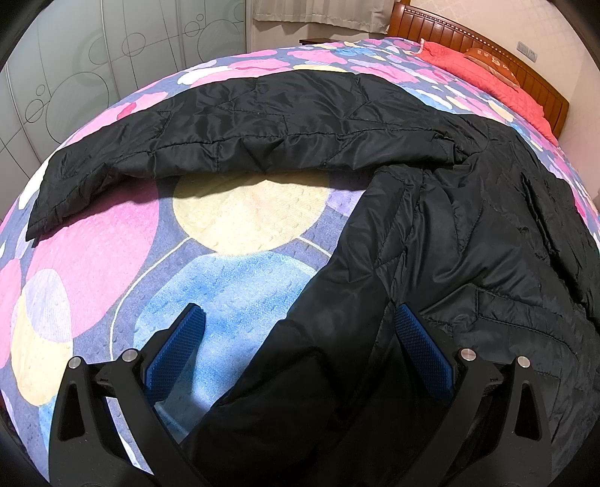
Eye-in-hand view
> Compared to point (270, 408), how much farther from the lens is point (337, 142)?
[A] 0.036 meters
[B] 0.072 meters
B
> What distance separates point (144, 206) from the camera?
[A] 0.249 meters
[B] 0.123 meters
B
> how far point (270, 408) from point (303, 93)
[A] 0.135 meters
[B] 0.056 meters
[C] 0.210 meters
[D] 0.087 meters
C
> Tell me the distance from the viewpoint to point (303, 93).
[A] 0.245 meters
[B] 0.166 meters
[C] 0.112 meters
B
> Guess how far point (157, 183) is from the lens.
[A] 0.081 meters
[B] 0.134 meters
B
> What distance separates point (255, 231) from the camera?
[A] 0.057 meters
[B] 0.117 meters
B
